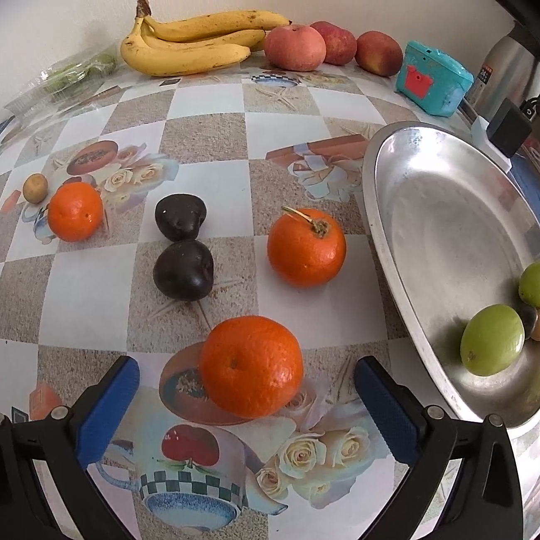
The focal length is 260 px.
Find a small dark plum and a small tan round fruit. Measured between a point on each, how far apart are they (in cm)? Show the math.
Small dark plum: at (180, 214), depth ≈ 12.1 cm
Small tan round fruit: at (34, 190), depth ≈ 14.1 cm
Gap in the image plane ≈ 14.1 cm
Depth gap = 14.1 − 12.1 = 2.0 cm
Straight-line distance = √(gap in the image plane² + depth gap²) = √(14.1² + 2.0²) = 14.2 cm
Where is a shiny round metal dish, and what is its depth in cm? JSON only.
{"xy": [454, 231], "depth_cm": 13.8}
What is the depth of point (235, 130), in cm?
17.0
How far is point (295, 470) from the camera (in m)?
0.094
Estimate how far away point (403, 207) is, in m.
0.141
